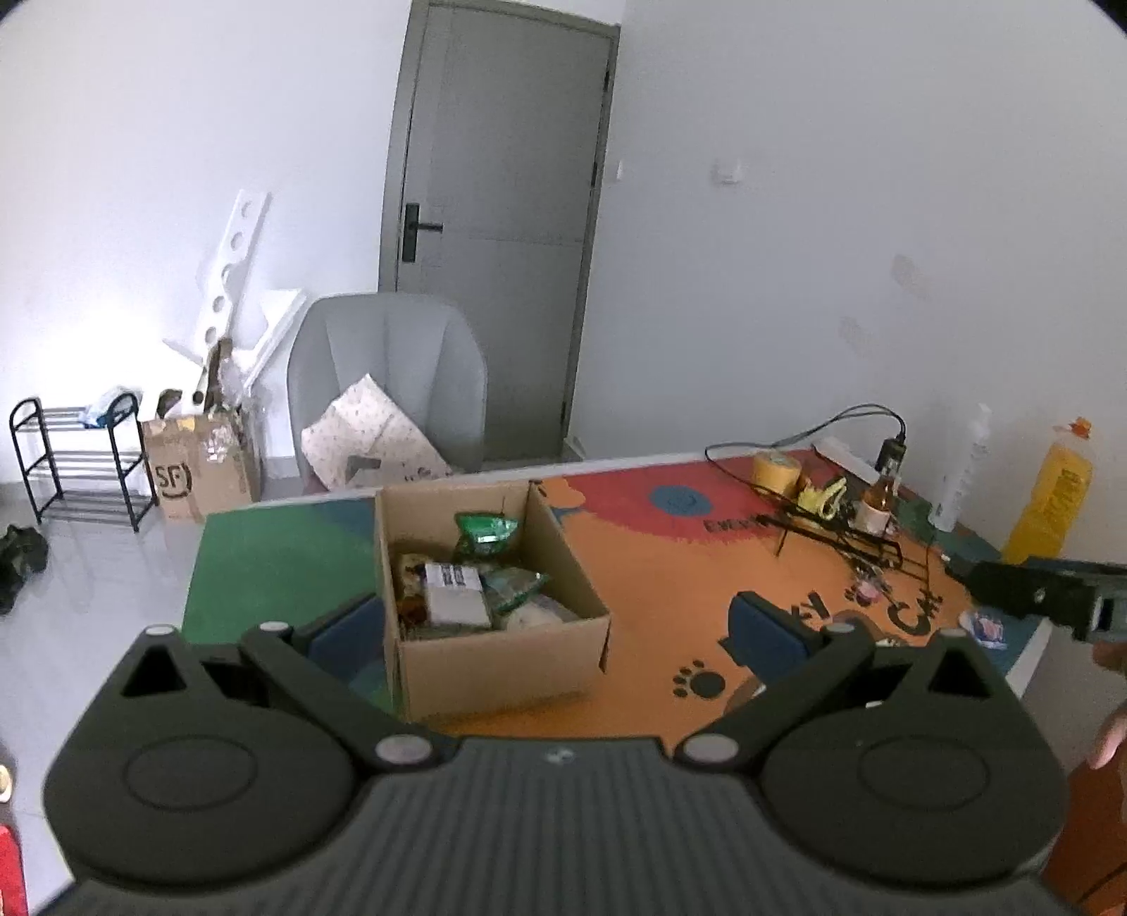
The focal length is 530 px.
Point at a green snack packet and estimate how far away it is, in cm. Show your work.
Pixel: (487, 533)
Edges: (460, 537), (511, 537)
Size in pixels = 511 - 460 = 51 px
Real size ≈ 5.0 cm
Distance from the camera = focal length · real size / size in pixels = 530 · 5.0 / 51 = 52.0 cm
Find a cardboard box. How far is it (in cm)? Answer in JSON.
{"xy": [494, 669], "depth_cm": 35.6}
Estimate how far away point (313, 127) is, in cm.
146.0
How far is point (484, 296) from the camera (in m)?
2.06
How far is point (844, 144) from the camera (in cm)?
92.7
